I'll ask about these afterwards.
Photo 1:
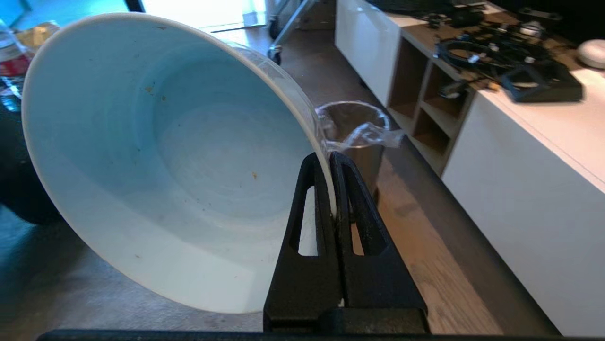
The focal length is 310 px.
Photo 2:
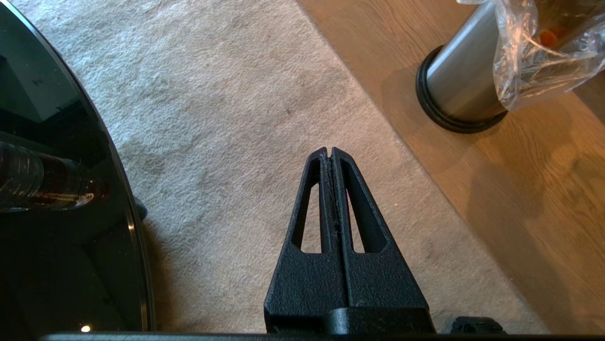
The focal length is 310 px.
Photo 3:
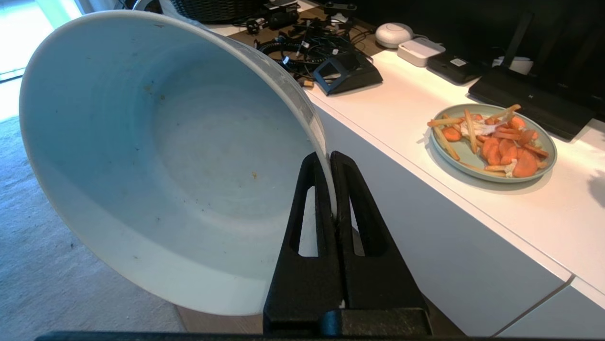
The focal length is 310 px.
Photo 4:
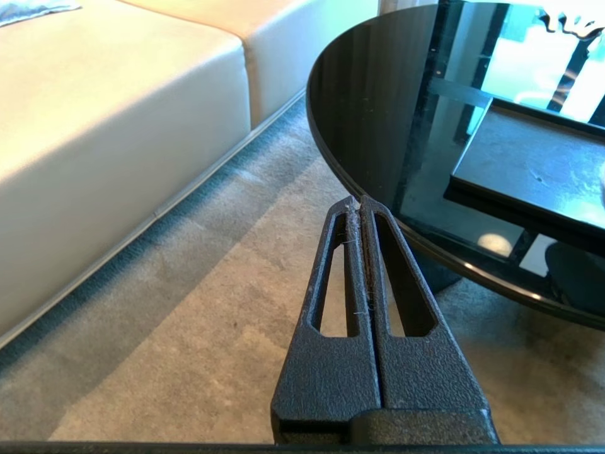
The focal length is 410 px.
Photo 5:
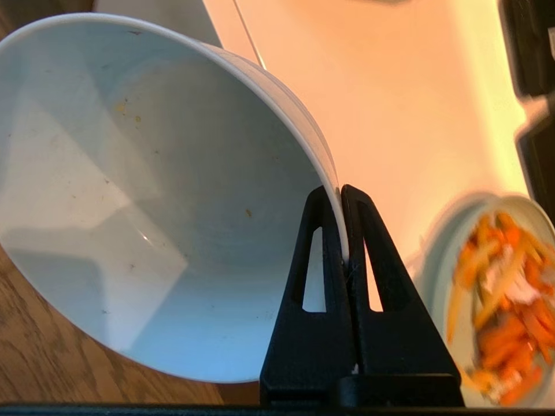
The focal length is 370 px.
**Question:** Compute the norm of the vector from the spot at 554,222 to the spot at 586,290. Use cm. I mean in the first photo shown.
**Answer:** 12.4

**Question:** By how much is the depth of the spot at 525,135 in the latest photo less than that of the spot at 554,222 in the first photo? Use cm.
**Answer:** 19.1

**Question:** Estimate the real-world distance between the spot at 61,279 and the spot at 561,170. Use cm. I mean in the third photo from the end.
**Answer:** 119.3

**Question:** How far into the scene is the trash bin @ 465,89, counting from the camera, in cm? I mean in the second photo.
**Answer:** 63.0

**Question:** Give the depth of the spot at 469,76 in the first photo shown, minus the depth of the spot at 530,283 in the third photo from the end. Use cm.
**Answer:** 29.2

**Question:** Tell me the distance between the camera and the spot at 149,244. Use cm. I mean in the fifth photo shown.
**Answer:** 17.3

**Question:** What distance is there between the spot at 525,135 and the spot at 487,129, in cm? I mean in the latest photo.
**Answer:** 6.3

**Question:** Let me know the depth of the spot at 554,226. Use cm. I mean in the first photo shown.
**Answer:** 58.0

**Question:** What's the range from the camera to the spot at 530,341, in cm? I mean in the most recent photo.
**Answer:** 31.0

